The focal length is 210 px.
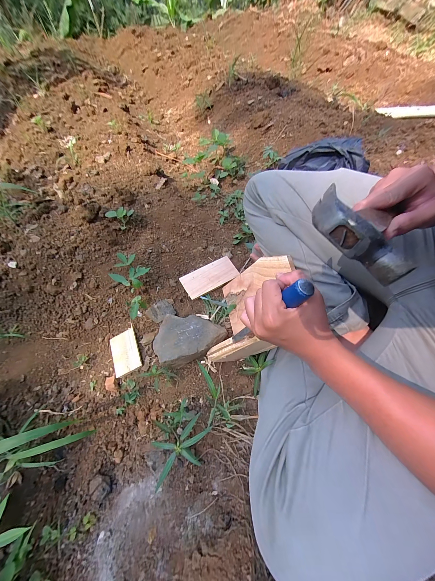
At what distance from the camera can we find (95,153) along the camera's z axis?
0.890m

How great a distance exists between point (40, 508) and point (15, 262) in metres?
0.552

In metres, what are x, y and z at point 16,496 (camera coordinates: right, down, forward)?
(-0.405, 0.415, 0.417)

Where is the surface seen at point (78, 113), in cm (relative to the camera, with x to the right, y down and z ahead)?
(-82.4, -105.0, 122.6)

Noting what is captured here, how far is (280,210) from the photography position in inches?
16.67

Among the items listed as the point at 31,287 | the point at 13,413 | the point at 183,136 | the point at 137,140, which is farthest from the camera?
the point at 183,136

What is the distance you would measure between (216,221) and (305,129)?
0.466 m

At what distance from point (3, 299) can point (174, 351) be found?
0.501m

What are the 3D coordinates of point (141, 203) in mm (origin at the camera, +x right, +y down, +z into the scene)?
(-240, -275, 652)

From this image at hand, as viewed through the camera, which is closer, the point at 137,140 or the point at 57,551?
the point at 57,551

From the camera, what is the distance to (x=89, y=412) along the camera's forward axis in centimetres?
47.7

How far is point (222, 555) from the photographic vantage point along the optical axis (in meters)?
0.300

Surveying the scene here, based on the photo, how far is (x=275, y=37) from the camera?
1.584 meters

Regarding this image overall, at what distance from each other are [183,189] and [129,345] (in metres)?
0.617

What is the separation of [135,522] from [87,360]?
1.127 feet

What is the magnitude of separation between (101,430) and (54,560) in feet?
0.617

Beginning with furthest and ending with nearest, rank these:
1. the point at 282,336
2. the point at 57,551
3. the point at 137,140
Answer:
the point at 137,140, the point at 57,551, the point at 282,336

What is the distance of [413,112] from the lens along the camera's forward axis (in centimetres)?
98.9

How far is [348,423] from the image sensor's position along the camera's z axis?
24.6 centimetres

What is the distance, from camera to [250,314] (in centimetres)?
28.3

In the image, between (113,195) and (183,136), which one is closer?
(113,195)

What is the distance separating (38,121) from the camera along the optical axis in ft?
3.593

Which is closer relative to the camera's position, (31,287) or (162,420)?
(162,420)
